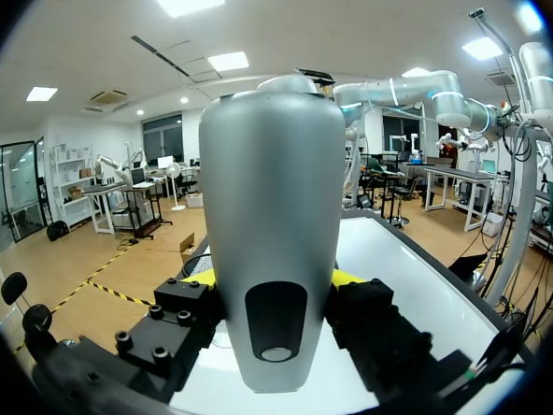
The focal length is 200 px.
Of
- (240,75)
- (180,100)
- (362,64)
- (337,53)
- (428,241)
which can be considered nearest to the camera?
(428,241)

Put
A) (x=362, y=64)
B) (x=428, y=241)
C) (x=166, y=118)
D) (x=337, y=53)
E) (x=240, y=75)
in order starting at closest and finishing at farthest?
(x=428, y=241) → (x=337, y=53) → (x=362, y=64) → (x=240, y=75) → (x=166, y=118)

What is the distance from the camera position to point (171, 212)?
354.5 centimetres

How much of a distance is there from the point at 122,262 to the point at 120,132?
459.9 centimetres

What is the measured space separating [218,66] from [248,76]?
800mm

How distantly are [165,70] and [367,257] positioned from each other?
3.679m

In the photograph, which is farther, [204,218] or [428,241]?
[204,218]

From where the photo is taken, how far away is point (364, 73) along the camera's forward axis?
3.064 metres

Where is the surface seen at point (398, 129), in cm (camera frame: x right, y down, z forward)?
(367.6, -229.3, 477.9)

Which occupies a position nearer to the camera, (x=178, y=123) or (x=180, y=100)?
(x=180, y=100)

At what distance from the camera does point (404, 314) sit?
254 millimetres

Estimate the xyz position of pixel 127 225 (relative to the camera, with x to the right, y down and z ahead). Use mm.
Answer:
(-2372, 327, 2493)

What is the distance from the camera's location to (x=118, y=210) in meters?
2.516

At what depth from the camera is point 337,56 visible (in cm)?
247.8

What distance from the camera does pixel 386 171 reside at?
2232 mm

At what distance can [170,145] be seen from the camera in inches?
206.09

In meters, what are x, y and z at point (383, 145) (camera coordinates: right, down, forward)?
(3.127, -1.776, 4.956)

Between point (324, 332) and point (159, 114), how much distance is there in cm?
652.7

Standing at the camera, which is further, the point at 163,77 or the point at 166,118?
the point at 166,118

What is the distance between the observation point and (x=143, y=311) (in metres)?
1.102

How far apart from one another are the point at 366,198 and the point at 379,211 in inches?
9.32

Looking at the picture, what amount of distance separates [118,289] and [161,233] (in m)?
1.358

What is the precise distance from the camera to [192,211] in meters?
3.581
